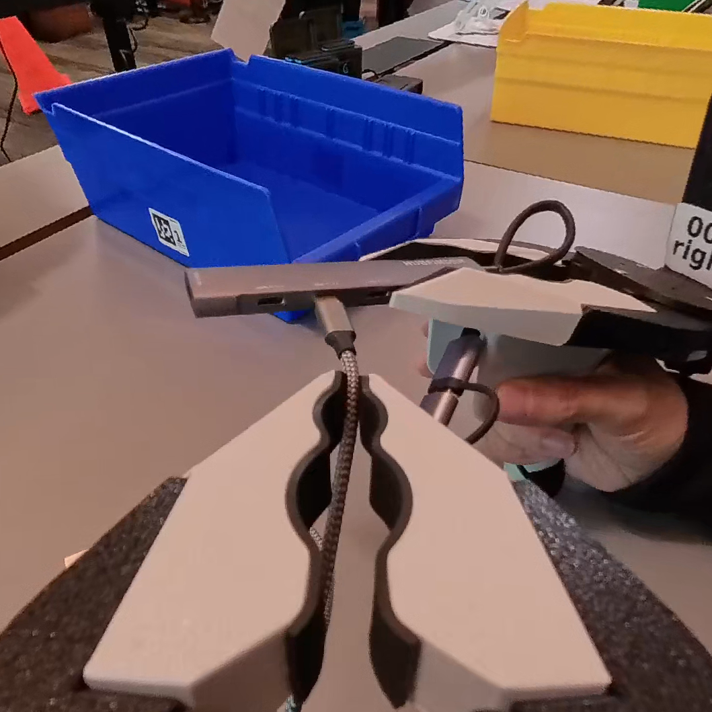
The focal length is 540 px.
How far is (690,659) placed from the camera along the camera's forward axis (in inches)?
2.48

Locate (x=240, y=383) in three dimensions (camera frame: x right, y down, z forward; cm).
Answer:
(-7.7, 2.2, 35.7)

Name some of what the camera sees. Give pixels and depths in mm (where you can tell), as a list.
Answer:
- slim grey hub (297, 288): 172 mm
- yellow bin (612, 70): 703 mm
- grey braided cable (343, 460)
- open blue bin (261, 161): 625 mm

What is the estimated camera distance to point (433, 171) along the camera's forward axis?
0.50 metres

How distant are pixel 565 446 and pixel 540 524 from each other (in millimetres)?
173

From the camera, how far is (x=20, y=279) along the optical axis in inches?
17.79

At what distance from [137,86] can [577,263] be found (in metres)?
0.46

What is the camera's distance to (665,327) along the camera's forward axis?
0.19 meters

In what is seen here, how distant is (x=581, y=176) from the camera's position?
2.118 feet

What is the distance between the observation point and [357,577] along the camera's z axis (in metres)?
0.25

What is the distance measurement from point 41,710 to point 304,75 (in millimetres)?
574

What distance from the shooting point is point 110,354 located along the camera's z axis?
38.0cm

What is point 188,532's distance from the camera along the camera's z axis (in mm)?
81

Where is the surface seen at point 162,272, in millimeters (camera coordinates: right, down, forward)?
(-162, -63, 464)
